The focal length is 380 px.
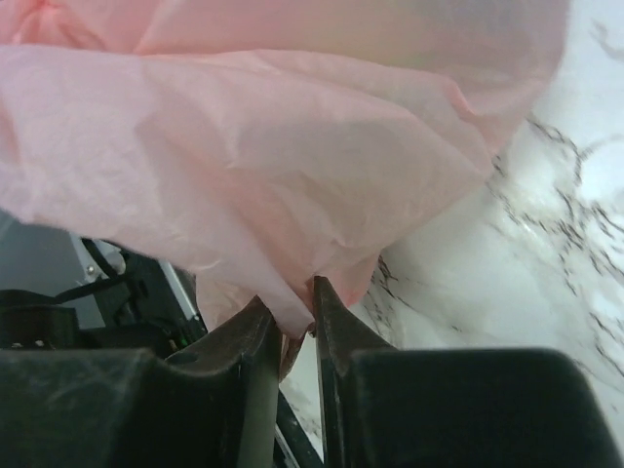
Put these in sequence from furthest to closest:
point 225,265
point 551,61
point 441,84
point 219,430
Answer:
point 551,61 > point 441,84 > point 225,265 > point 219,430

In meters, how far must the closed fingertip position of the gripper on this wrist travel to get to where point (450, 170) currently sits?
0.082

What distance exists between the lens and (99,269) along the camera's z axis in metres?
0.337

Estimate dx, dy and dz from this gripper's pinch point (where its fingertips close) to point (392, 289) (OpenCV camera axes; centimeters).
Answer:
(5.0, 1.0, 6.5)

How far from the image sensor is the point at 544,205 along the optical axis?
0.184 m

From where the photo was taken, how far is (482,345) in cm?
19.0

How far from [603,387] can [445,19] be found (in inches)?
7.23

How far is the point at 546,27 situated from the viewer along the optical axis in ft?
0.612

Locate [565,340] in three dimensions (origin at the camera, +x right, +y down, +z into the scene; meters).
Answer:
(0.116, 0.048, 0.174)

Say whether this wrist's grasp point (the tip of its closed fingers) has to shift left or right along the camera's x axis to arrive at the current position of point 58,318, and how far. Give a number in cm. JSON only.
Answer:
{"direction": "left", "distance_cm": 12.7}

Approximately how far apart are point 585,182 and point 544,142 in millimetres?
27

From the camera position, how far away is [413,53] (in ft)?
0.615

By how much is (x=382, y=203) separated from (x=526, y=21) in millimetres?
121

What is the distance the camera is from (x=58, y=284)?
37.1cm

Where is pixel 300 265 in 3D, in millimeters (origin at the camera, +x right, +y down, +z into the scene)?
(-5, 11, 149)

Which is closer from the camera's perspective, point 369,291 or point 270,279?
point 270,279

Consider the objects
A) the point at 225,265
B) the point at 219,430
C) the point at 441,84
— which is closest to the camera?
the point at 219,430

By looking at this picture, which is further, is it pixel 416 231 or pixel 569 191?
pixel 416 231

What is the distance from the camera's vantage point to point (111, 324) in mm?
317

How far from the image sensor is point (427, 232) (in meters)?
0.209

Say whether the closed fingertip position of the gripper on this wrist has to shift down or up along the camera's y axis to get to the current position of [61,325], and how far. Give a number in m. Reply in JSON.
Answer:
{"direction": "down", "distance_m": 0.027}

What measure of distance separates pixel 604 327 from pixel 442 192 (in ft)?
0.308

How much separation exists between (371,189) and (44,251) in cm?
38.2

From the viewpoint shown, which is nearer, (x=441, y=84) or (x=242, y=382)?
(x=242, y=382)

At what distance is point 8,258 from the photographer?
418 millimetres

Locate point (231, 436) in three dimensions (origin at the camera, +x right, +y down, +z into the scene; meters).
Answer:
(-0.013, 0.031, 0.059)

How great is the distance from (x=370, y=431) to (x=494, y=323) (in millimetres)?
182
